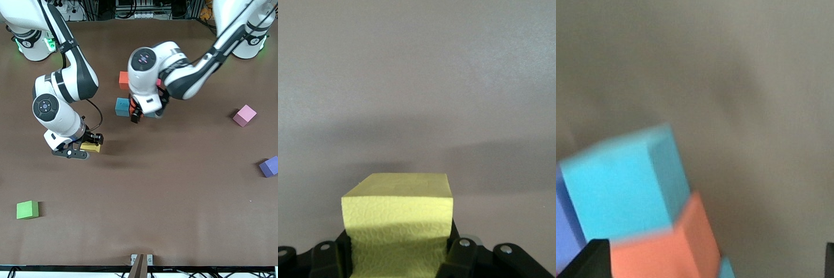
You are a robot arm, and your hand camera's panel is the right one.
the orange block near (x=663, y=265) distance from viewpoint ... 0.25 meters
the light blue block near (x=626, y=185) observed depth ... 0.24 meters
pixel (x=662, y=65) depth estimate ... 0.28 meters
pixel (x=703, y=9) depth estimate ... 0.26 meters
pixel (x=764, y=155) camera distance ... 0.28 meters
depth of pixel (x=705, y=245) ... 0.28 meters
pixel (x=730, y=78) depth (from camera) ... 0.27 meters
